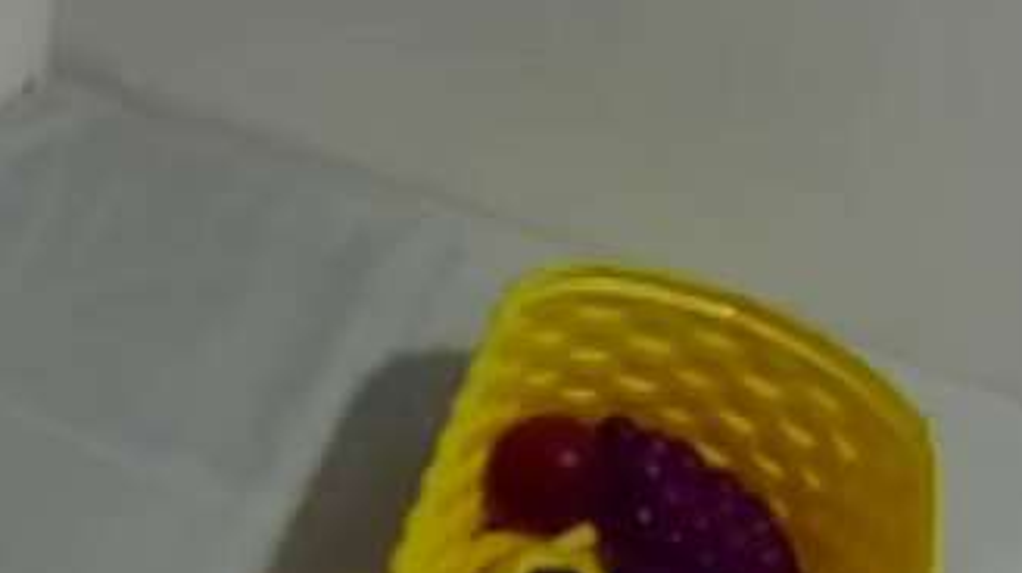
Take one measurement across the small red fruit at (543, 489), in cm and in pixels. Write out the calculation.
True span ≈ 5.3 cm
Edge pixels: (543, 415), (543, 534)
Span in pixels = 534 − 415 = 119 px
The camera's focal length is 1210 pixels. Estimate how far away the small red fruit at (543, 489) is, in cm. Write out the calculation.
Distance from the camera = focal length × true span ÷ span in pixels = 1210 × 5.3 ÷ 119 = 53.9 cm
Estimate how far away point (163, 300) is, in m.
0.587
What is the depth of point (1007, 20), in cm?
56.5
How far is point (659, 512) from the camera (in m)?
0.515
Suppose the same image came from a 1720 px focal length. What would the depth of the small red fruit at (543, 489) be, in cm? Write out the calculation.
Distance from the camera = focal length × true span ÷ span in pixels = 1720 × 5.3 ÷ 119 = 76.6 cm
